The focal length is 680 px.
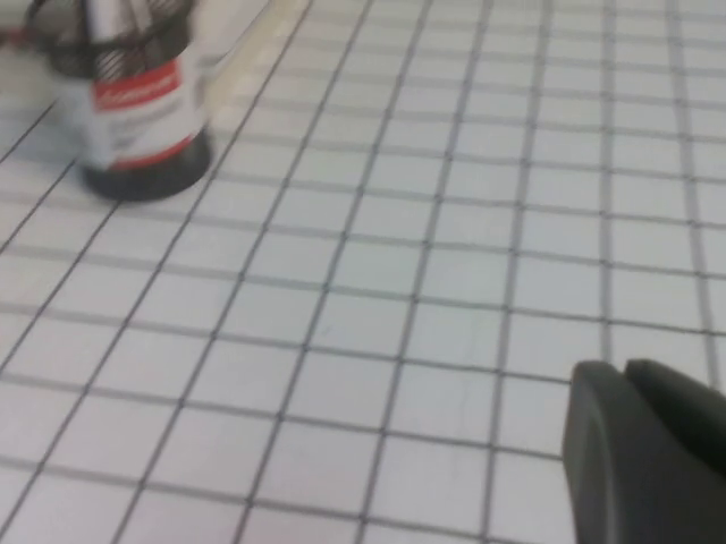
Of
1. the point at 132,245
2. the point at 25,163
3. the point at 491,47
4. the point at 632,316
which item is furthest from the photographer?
the point at 491,47

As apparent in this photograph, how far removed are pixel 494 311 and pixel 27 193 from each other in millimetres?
277

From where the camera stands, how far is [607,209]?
1.249 feet

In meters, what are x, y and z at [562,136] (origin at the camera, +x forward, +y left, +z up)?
(0.422, -0.127, 0.088)

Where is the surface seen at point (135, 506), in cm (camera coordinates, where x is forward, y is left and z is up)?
(27.9, 8.8, -9.2)

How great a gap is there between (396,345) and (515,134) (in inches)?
6.92

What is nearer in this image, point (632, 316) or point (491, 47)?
point (632, 316)

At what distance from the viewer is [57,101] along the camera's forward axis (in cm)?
46.6

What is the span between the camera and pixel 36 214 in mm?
395

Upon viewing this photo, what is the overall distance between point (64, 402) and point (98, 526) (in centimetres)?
6.5

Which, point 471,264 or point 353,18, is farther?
point 353,18

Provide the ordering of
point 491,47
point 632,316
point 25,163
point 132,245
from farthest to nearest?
1. point 491,47
2. point 25,163
3. point 132,245
4. point 632,316

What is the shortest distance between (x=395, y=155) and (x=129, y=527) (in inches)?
9.95

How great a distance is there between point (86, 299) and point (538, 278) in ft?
0.758

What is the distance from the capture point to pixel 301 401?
0.308m

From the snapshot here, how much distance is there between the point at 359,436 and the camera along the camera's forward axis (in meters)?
0.295

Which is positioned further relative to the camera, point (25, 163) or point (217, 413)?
point (25, 163)

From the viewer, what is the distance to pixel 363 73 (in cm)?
47.4

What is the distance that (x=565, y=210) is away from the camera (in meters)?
0.381

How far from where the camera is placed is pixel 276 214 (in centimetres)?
38.8

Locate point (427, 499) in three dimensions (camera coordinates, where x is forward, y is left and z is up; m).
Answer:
(0.276, -0.029, -0.088)

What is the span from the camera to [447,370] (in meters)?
0.316

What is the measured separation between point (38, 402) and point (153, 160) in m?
0.146
